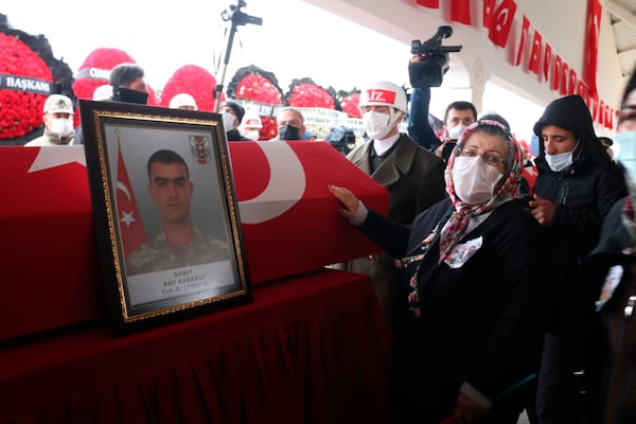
the framed portrait of soldier at [162, 212]–the white face mask at [474, 179] distance - 1.03 m
the person wearing white mask at [396, 177] z-depth - 2.87 m
the video camera at [431, 59] observed depth - 3.67 m
straight-line distance the video camera at [431, 59] to the person wearing white mask at [396, 177] - 1.07 m
the surface at [91, 86] camera distance - 3.96 m
the framed portrait of soldier range from camera - 1.71 m
